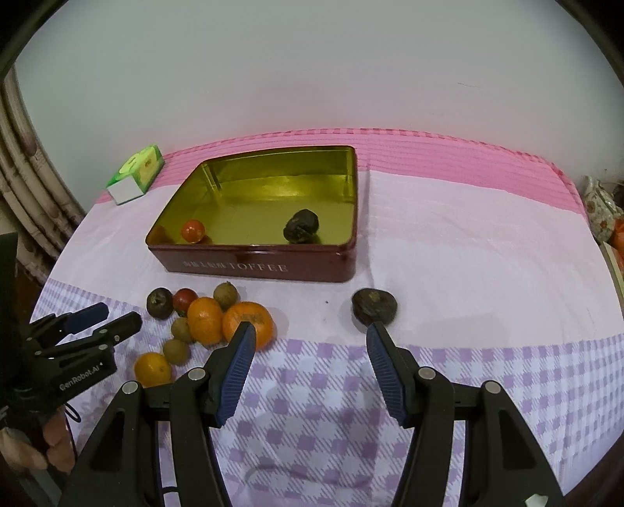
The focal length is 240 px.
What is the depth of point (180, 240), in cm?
29.3
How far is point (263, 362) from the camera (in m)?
0.188
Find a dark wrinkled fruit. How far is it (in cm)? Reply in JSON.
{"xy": [373, 305], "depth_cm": 17.7}
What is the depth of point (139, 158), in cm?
39.0
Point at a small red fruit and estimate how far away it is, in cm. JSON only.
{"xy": [194, 231], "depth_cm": 26.4}
